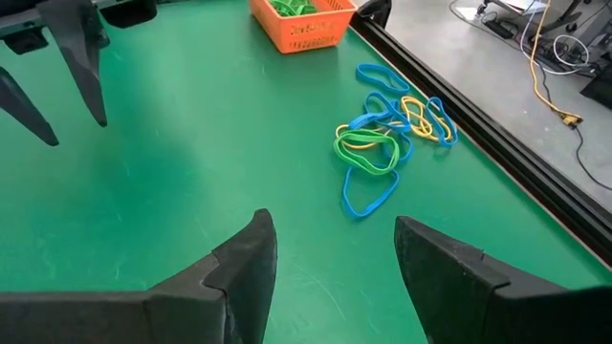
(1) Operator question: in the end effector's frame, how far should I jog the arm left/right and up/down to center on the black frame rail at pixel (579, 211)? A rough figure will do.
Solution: 24 cm right, 8 cm down.
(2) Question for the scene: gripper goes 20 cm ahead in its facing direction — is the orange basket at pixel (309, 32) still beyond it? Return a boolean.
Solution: True
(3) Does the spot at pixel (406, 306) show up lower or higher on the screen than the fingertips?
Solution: Lower.
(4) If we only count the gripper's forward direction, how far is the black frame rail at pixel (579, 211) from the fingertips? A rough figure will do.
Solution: About 17 cm.
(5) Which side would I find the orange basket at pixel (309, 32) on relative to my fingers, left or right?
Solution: Left.
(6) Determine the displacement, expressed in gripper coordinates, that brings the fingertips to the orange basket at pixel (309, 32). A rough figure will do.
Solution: 1 cm left, 9 cm up, 34 cm forward.
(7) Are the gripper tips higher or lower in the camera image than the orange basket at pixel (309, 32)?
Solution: Lower.
